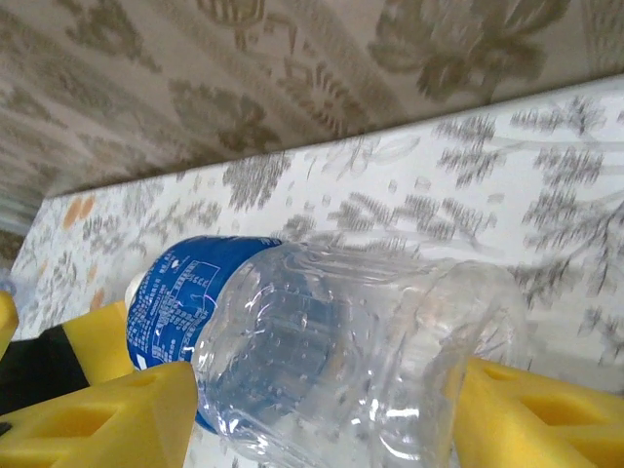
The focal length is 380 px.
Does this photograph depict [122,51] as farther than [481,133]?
Yes

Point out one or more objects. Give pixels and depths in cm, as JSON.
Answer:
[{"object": "blue label", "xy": [185, 300], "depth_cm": 11.8}]

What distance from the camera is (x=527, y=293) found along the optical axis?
115 millimetres

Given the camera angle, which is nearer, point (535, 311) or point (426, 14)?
point (535, 311)

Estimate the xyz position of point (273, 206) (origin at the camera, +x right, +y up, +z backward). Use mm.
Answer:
(-22, 15, -206)

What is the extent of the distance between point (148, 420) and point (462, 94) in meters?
0.167

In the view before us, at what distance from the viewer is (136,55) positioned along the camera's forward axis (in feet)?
0.627

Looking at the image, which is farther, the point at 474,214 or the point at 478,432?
the point at 474,214

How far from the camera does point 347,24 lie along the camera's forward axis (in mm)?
147

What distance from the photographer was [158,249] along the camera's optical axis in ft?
0.877

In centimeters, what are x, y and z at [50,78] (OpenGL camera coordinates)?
(-16.1, 9.4, -22.8)

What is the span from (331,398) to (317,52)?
0.450 ft

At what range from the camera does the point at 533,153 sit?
12.9 cm

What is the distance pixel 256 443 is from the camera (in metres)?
0.100

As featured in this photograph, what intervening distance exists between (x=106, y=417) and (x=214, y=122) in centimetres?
19.6

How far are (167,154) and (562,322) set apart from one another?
0.279m

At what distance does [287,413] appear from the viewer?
9.8cm

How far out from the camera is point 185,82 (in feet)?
0.669
